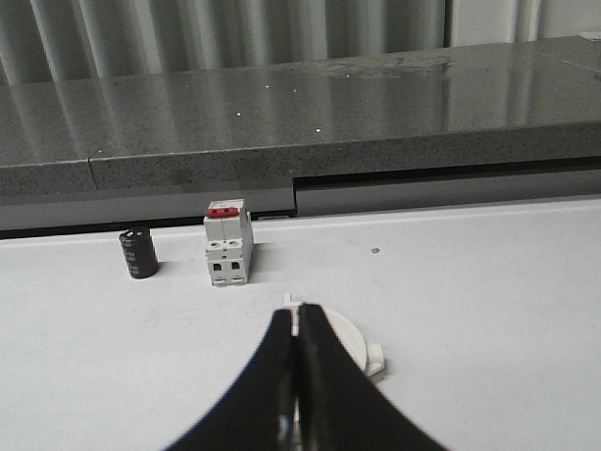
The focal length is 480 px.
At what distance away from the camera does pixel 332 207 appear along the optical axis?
586mm

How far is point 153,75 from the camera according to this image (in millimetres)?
1047

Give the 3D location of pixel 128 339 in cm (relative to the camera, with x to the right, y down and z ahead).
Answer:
(-14.6, 9.7, 41.4)

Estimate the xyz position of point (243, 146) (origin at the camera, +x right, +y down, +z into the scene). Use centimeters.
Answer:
(-6.4, -8.9, 54.4)

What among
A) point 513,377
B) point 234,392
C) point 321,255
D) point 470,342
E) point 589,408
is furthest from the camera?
point 321,255

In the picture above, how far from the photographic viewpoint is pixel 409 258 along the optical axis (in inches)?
19.16

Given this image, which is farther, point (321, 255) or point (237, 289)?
point (321, 255)

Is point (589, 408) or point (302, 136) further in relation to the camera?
point (302, 136)

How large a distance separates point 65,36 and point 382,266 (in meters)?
0.973

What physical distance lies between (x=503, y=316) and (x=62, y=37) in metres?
1.091

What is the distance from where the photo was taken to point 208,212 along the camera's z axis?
1.517 feet

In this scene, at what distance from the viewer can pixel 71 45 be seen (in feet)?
3.576

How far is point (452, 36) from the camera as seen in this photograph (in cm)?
106.0

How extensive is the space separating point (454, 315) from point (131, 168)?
0.375 meters

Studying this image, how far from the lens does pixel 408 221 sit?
1.822ft

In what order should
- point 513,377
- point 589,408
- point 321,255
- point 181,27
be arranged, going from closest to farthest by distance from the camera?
1. point 589,408
2. point 513,377
3. point 321,255
4. point 181,27

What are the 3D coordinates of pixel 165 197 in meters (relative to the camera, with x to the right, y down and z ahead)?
(-0.162, -0.034, 0.577)

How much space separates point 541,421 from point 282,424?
0.298 m

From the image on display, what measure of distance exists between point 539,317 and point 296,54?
86.7 cm

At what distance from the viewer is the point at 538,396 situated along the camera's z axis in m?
0.324

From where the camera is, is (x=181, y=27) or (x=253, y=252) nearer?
(x=253, y=252)

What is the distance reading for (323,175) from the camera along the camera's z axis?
1.795 feet

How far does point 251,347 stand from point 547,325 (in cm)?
23.4
